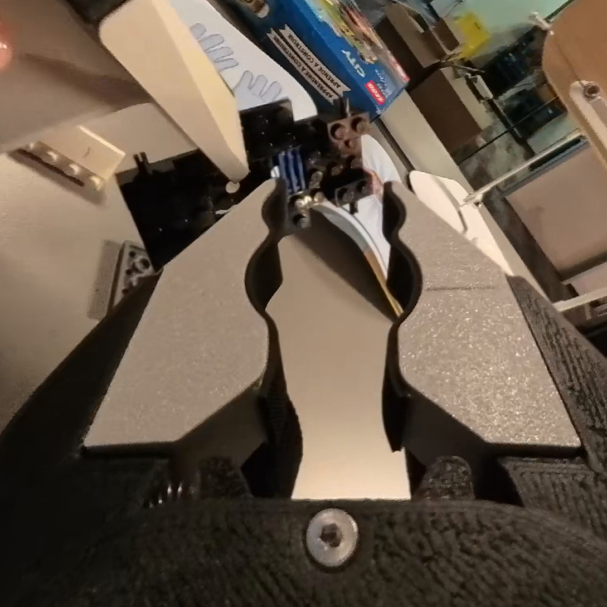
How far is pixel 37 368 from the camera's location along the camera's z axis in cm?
14.3

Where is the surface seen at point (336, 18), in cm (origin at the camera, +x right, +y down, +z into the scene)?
(2.7, -23.3, 32.7)

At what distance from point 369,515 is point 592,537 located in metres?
0.027

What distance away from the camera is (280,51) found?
1.012 feet

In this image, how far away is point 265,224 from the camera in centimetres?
10.9

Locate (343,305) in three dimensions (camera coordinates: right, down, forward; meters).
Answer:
(0.024, -0.002, 0.261)

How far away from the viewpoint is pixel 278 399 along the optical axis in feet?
0.283

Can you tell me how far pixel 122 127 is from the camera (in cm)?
19.7

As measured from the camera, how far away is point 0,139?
0.097 meters

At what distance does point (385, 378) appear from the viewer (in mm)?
253

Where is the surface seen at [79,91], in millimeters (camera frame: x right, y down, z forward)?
(-49, -47, 95)

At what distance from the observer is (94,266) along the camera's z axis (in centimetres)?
16.6

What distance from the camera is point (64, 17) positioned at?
8.3 cm

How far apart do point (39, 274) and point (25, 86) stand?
0.246 feet
